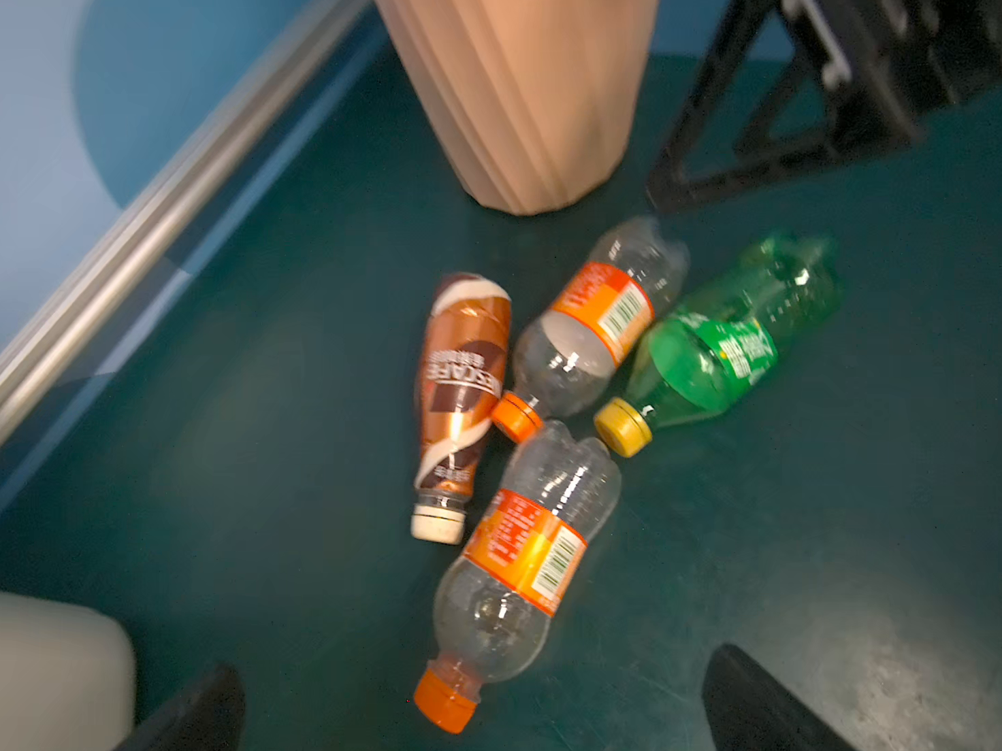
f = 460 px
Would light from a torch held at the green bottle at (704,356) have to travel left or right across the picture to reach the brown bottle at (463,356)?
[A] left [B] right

A

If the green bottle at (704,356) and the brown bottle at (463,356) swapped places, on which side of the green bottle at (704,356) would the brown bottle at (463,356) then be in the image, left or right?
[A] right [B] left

A

